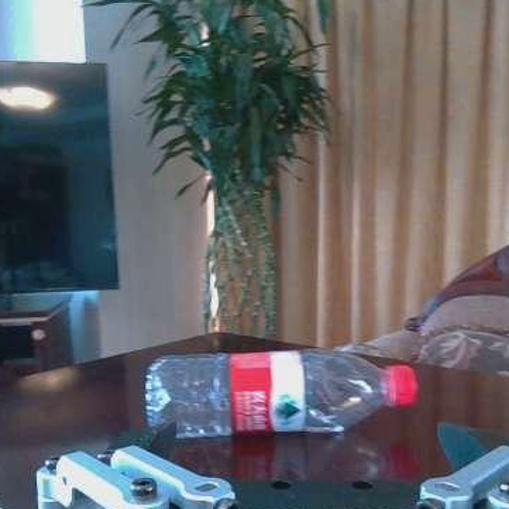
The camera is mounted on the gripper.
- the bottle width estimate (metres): 0.060
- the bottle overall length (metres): 0.208
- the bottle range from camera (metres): 0.410
